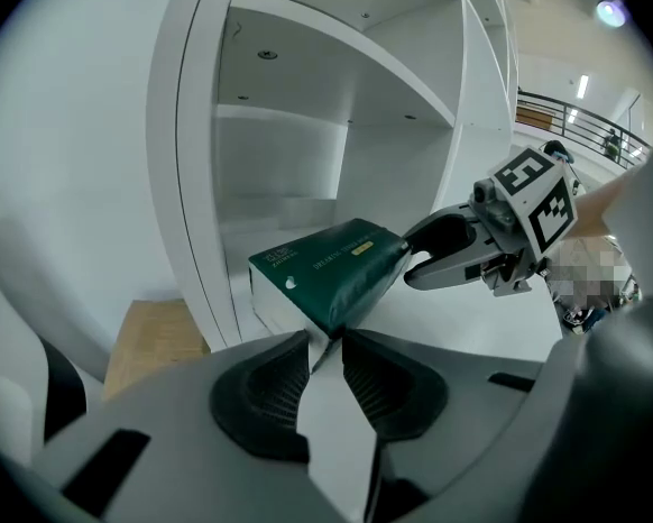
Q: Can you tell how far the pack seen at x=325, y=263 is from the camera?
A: Around 12.1 centimetres
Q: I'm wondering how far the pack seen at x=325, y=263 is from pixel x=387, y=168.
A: Around 23.0 centimetres
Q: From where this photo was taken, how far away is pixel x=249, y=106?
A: Around 19.8 centimetres
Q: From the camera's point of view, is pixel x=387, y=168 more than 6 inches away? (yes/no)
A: Yes
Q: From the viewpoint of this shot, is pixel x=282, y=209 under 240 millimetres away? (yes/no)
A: No
